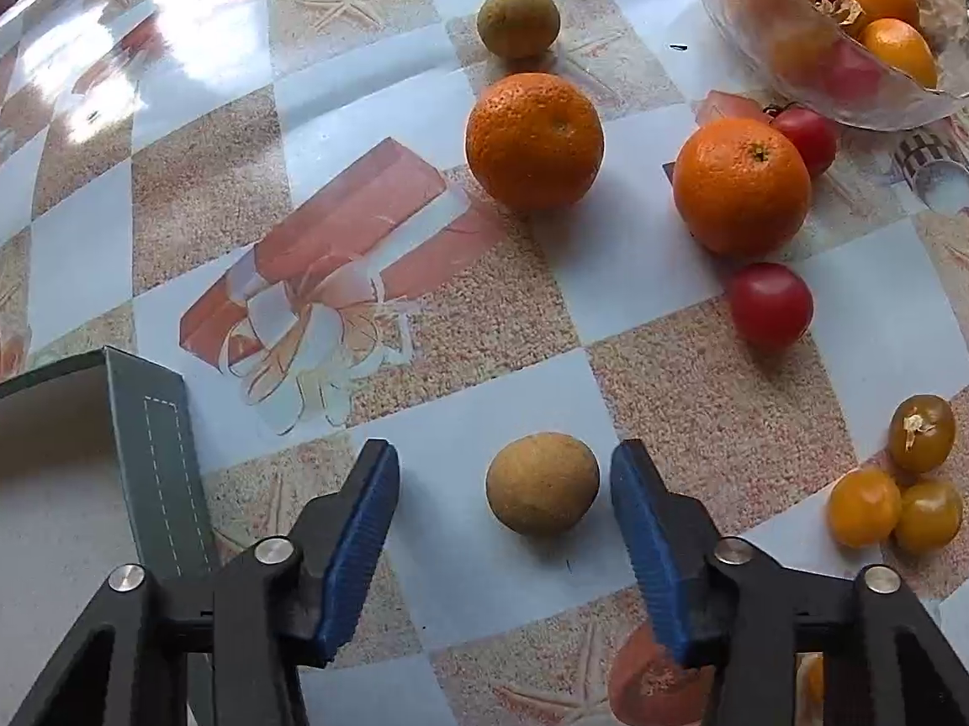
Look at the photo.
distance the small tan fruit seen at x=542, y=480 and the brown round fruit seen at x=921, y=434 0.106m
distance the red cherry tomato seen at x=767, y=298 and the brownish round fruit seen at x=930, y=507 0.081m
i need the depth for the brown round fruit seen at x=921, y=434 0.106m
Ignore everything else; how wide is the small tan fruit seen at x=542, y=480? 0.026m
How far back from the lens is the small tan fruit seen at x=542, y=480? 0.110m
